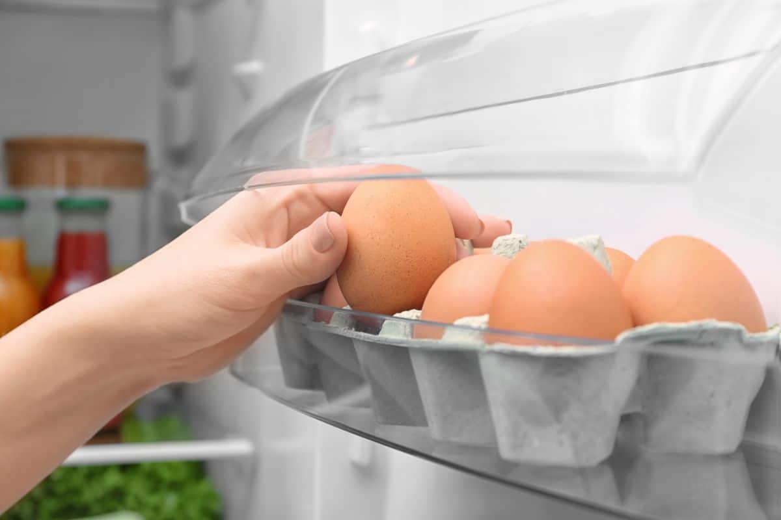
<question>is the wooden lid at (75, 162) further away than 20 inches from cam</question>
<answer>yes</answer>
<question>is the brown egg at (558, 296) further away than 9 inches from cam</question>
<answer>yes</answer>
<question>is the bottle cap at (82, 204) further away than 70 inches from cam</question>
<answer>no</answer>
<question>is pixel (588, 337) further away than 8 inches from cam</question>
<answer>yes</answer>
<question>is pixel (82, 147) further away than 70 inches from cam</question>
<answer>no</answer>
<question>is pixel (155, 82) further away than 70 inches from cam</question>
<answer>no</answer>
